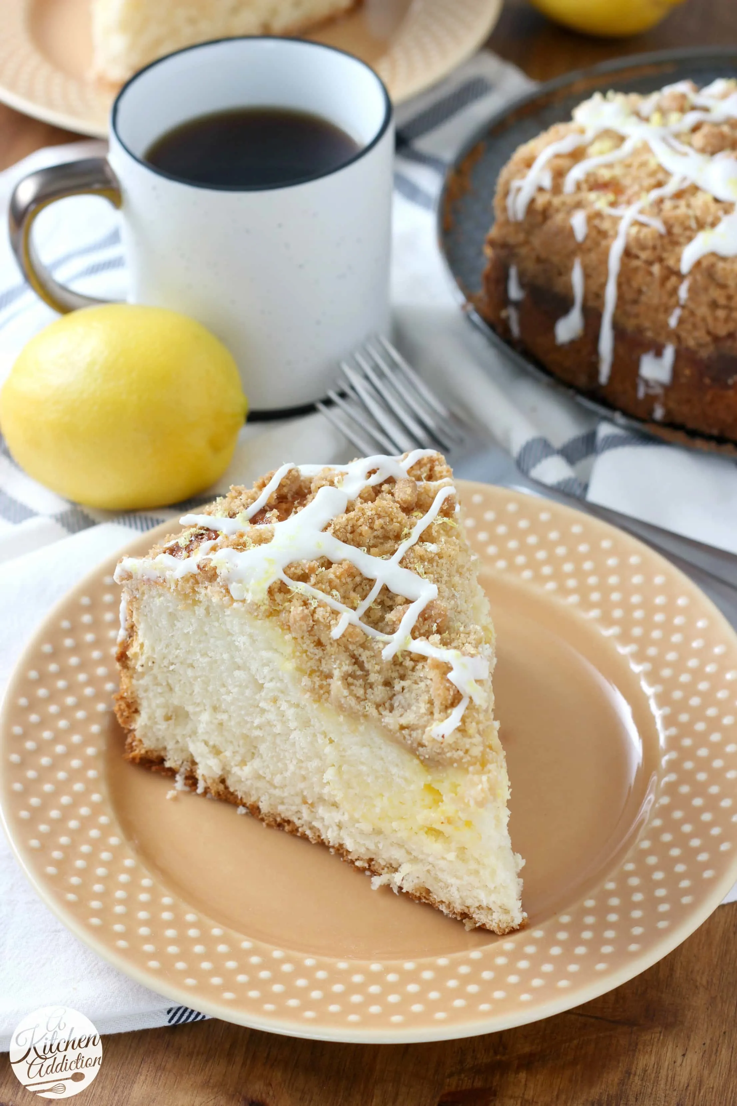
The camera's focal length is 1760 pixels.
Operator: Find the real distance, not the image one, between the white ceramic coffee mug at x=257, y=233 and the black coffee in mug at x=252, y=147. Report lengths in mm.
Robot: About 53 millimeters.
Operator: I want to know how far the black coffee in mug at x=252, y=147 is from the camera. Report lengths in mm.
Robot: About 574 millimeters.
